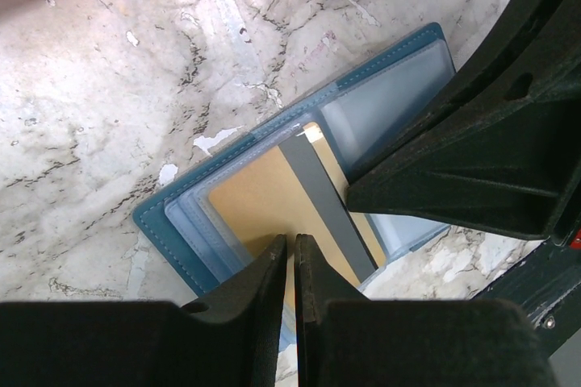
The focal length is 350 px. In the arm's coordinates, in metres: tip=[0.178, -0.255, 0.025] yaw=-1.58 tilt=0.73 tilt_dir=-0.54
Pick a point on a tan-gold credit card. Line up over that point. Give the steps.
Tan-gold credit card: at (257, 197)
Going straight down, the gripper lands at: (277, 228)
Offset right in the image ≈ -0.011 m
Offset up in the image ≈ 0.019 m
Image right, in the arm's axes = (cos(yaw), sin(yaw)) = (cos(-1.58), sin(-1.58)) = (-0.009, -1.000)
Image up, in the arm's axes = (-sin(yaw), cos(yaw)) = (1.000, -0.009)
Move = offset right × image right + offset up × image up = -0.011 × (-0.009, -1.000) + 0.019 × (1.000, -0.009) = (0.019, 0.011) m
Goal = tip + move = (0.178, -0.255) + (0.019, 0.011) = (0.197, -0.244) m
Length of the move = √(0.019² + 0.011²) = 0.022 m
Lined up already (within 0.02 m)? 0.022 ≥ 0.02, so no
